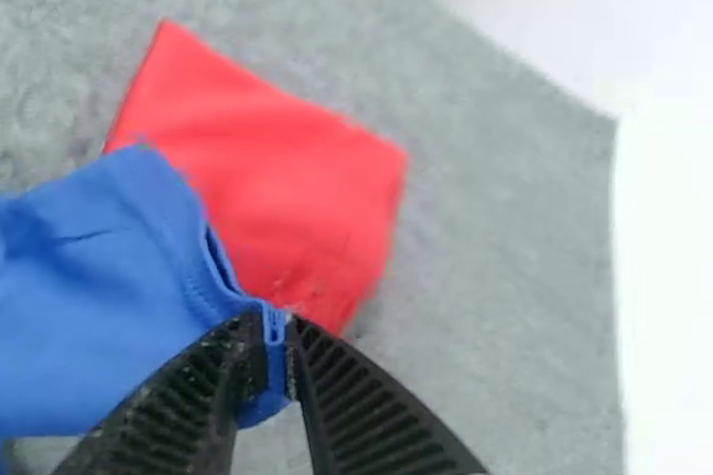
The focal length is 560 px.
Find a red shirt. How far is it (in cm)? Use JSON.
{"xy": [280, 199], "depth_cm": 29.2}
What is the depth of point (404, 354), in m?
0.357
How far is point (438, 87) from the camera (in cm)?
42.9
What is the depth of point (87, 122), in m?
0.286
